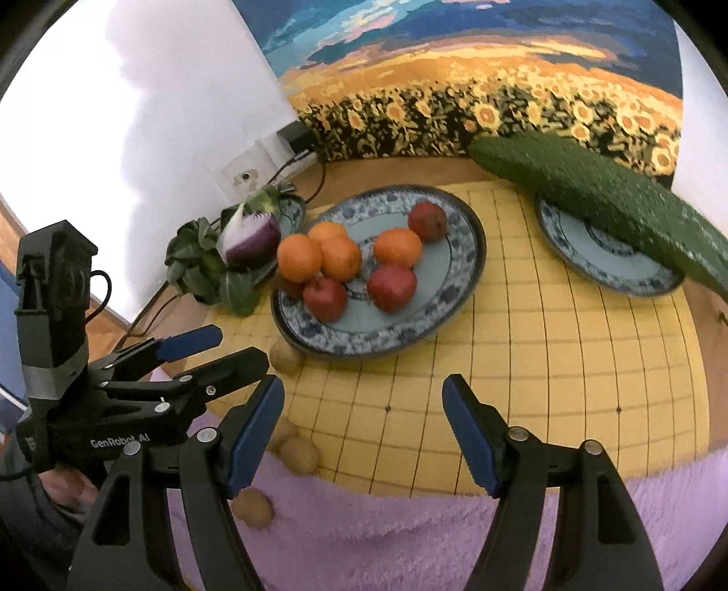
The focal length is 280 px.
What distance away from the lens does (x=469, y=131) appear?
24.8 centimetres

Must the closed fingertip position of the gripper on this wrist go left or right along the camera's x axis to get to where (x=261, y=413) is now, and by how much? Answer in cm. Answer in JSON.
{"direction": "left", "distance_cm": 3.7}

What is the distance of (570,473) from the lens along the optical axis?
5.3 centimetres

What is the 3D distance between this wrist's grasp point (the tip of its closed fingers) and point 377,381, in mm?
45

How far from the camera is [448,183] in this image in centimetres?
26.4

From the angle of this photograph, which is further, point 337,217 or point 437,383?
point 337,217

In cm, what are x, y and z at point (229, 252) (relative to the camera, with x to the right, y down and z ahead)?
(-12.8, -4.9, 24.0)

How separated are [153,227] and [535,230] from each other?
0.514m

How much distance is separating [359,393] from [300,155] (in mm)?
313

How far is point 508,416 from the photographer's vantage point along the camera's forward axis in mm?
129

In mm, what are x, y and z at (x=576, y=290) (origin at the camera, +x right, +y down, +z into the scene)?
(142, -10, 148)

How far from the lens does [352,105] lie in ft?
0.959

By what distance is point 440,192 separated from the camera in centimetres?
22.1

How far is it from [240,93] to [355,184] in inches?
9.30

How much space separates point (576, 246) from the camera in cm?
15.9

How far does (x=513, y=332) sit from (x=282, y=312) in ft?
0.550

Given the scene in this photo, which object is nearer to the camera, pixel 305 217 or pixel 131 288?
pixel 305 217

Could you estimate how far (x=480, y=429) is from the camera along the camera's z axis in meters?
0.074

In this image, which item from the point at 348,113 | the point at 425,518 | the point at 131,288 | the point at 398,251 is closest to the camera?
the point at 425,518

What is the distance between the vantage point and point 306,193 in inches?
14.35

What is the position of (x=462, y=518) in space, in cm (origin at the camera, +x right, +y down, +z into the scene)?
(4.8, 10.4, 10.0)

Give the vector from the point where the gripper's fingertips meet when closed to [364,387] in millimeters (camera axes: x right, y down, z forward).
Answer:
(-1, 16, 44)

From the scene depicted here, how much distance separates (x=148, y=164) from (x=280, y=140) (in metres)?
0.215

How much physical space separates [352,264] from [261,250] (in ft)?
0.332

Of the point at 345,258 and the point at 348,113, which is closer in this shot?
the point at 345,258

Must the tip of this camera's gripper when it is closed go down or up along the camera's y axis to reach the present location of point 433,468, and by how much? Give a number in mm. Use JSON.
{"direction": "down", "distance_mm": 52}

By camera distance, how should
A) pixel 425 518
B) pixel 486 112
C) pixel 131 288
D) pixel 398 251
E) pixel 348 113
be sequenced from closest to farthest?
pixel 425 518 → pixel 398 251 → pixel 486 112 → pixel 348 113 → pixel 131 288
